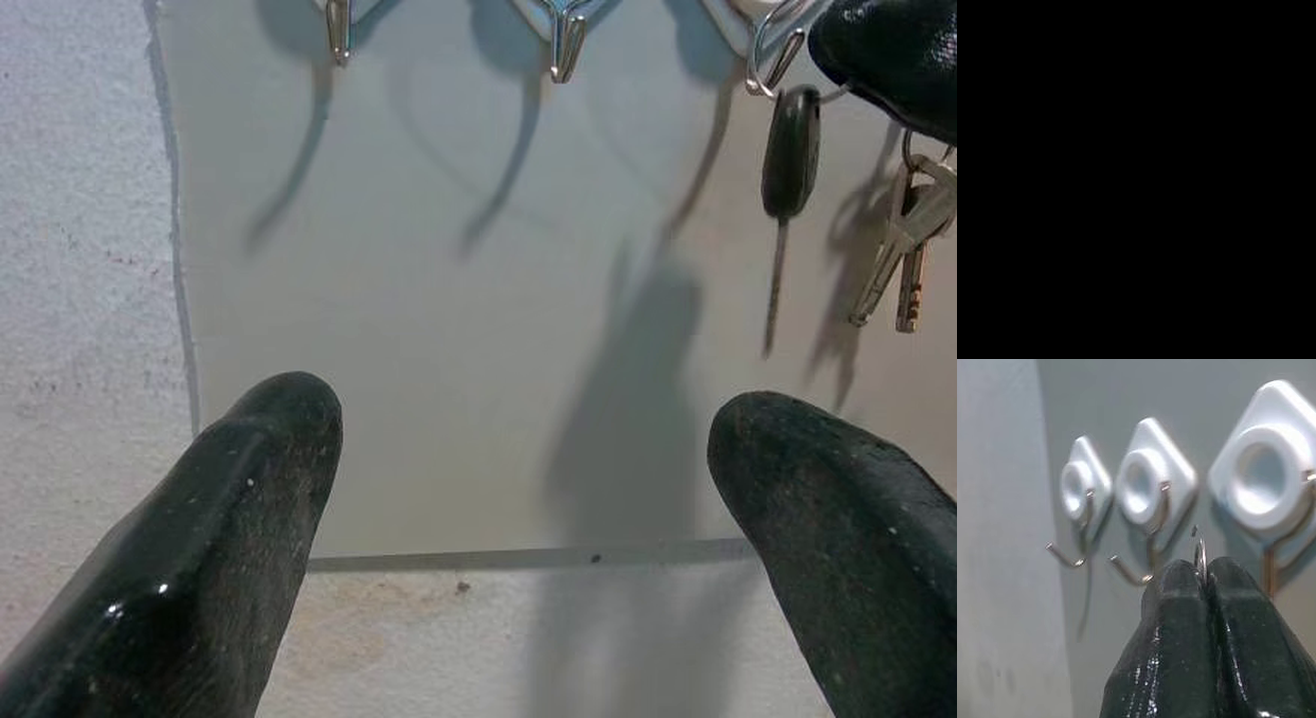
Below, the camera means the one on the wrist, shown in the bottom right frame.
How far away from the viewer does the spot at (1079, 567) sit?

Looking through the camera, the spot at (1079, 567) is about 23 centimeters away.

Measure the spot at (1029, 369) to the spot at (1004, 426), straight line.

The direct distance between the spot at (1029, 369) and the spot at (1004, 426) works out to 6 centimeters.

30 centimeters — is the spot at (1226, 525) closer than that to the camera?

Yes.

